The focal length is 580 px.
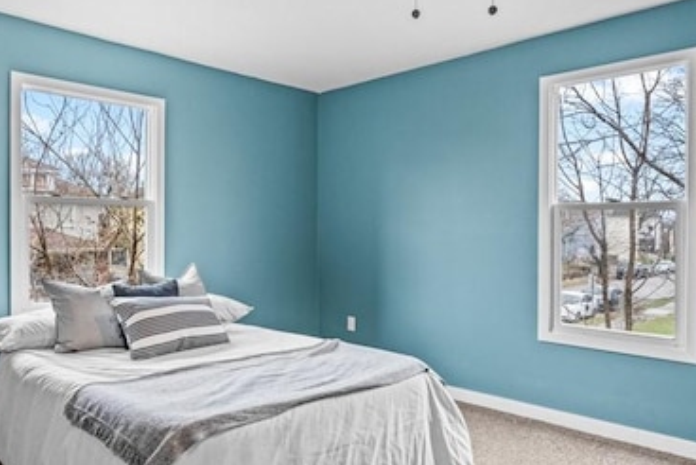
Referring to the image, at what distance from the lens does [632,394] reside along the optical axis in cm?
362

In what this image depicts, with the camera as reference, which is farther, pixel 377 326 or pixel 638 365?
pixel 377 326

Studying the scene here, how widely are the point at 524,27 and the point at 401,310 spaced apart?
2.18m

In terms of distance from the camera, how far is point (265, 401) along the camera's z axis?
81.8 inches

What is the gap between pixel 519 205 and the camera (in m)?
4.04

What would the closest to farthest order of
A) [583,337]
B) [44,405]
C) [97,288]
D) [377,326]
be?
[44,405], [97,288], [583,337], [377,326]

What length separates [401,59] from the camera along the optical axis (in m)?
4.27

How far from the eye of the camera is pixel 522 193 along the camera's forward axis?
13.2 feet

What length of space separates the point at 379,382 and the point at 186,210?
2173 millimetres

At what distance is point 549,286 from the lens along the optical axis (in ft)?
12.9

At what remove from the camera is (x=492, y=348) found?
416 centimetres

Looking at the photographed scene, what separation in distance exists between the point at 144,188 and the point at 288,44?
1.39 metres

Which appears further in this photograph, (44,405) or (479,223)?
(479,223)

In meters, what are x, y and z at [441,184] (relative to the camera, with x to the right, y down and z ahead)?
(0.66, -0.36, 4.39)

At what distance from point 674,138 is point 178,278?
3.06 meters

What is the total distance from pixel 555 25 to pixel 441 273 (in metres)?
1.80

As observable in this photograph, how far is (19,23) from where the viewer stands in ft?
10.1

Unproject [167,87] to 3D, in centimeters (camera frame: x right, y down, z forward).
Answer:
(-129, -103, 392)

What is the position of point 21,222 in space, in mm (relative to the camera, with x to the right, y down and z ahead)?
(-1891, -59, 3102)

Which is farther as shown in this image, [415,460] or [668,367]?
[668,367]

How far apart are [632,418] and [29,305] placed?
354 centimetres

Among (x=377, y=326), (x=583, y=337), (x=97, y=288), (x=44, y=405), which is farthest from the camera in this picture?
(x=377, y=326)

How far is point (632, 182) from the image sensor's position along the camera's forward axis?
3674mm
